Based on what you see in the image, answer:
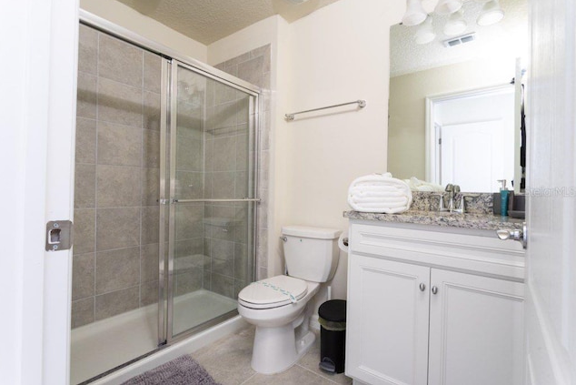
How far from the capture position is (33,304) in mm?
424

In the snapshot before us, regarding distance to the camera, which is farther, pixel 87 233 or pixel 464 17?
pixel 87 233

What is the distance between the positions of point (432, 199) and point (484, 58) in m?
0.79

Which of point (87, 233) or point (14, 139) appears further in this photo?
point (87, 233)

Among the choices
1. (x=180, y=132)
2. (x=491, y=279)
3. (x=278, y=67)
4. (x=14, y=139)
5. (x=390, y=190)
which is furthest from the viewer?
(x=278, y=67)

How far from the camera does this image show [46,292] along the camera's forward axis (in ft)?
1.44

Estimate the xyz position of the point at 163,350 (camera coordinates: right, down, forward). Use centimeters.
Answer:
(-72, 91, 159)

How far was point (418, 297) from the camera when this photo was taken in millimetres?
1166

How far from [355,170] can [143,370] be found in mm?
1701

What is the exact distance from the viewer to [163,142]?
5.49 feet

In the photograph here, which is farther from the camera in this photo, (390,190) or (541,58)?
(390,190)

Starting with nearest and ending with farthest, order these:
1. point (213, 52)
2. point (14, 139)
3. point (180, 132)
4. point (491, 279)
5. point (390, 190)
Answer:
1. point (14, 139)
2. point (491, 279)
3. point (390, 190)
4. point (180, 132)
5. point (213, 52)

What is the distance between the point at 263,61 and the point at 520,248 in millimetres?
2001

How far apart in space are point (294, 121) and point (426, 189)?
109cm

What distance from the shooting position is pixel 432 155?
5.31 feet

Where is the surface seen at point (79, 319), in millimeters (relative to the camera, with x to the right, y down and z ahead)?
(-1382, 843, 1823)

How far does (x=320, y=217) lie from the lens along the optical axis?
203 centimetres

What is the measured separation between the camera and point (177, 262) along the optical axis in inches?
71.7

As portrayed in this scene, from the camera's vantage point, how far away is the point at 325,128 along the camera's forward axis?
79.0 inches

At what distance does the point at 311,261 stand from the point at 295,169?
28.6 inches

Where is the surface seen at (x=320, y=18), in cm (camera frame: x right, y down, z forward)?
(24, -128, 203)

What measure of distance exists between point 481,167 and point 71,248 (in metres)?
1.73

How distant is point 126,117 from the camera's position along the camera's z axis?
2.02m
